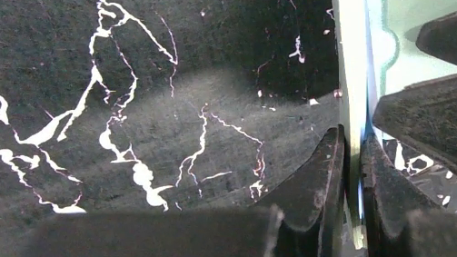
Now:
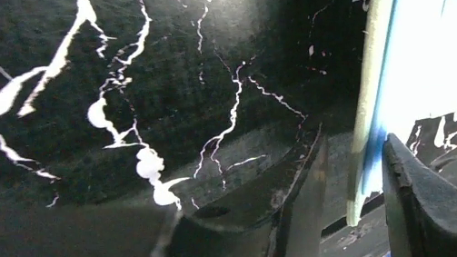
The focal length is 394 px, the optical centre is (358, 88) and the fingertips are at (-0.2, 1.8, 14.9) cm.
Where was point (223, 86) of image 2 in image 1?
[192, 120]
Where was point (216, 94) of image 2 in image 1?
[188, 126]
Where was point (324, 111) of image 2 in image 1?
[278, 138]
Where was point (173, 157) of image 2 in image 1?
[159, 170]
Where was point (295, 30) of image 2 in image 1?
[244, 79]
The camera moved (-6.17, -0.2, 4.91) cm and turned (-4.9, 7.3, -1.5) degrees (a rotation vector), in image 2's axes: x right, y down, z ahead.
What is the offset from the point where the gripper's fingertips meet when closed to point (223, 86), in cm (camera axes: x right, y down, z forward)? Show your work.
Same point in image 1: (192, 120)
Lens distortion: small
With the camera's turn undone = (192, 120) rotated by (4.9, -7.3, 1.5) degrees = (129, 82)
Parallax in x = 129 - 223 = -94 px
Pixels from centre = 129 - 358 = -229 px
Depth = (focal length × move right - pixels from centre × move ahead) / parallax = (394 × (-6.17) - (-229) × 4.91) / (-94) = (-2430.98 - (-1124.39)) / (-94) = -1306.59 / (-94) = 13.9 cm
Right of the camera = (x - centre x) × depth / focal length = (223 - 358) × 13.9 / 394 = -4.8 cm
Down from the camera = (y - centre y) × depth / focal length = (86 - 88) × 13.9 / 394 = -0.1 cm
Offset = (right, down, depth) - fingertips = (-4.8, -0.1, 13.9) - (-0.2, 1.8, 14.9) = (-4.6, -1.9, -1.0) cm
Would closing now pinch that exact spot? no
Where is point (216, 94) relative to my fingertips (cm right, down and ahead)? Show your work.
Same point in image 1: (188, 126)
Lens distortion: small
With the camera's turn undone = (188, 126) rotated by (4.9, -7.3, 1.5) degrees = (125, 88)
Parallax in x = 125 - 216 = -91 px
Pixels from centre = 125 - 358 = -233 px
Depth = (focal length × move right - pixels from centre × move ahead) / parallax = (394 × (-6.17) - (-233) × 4.91) / (-91) = (-2430.98 - (-1144.03)) / (-91) = -1286.95 / (-91) = 14.1 cm
Right of the camera = (x - centre x) × depth / focal length = (216 - 358) × 14.1 / 394 = -5.1 cm
Down from the camera = (y - centre y) × depth / focal length = (94 - 88) × 14.1 / 394 = 0.2 cm
Offset = (right, down, depth) - fingertips = (-5.1, 0.2, 14.1) - (-0.2, 1.8, 14.9) = (-4.9, -1.6, -0.8) cm
Would closing now pinch that exact spot? maybe
